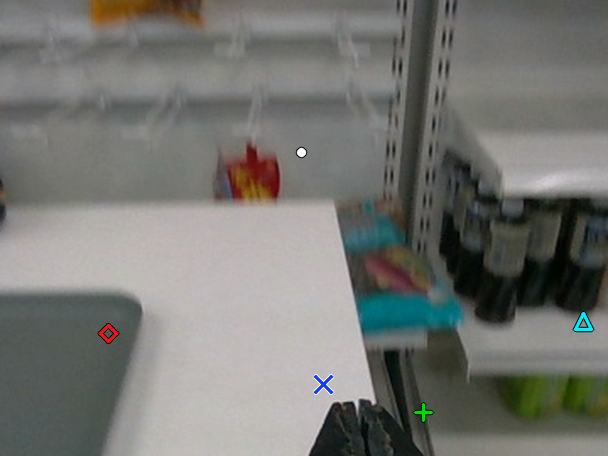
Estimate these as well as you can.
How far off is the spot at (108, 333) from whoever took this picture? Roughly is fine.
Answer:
21 inches
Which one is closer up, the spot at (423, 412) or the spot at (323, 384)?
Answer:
the spot at (323, 384)
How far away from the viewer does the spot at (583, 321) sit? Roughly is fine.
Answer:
41 inches
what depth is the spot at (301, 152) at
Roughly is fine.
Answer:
46 inches
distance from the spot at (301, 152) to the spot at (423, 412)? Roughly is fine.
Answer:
20 inches
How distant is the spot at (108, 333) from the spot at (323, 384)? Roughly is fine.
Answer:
7 inches
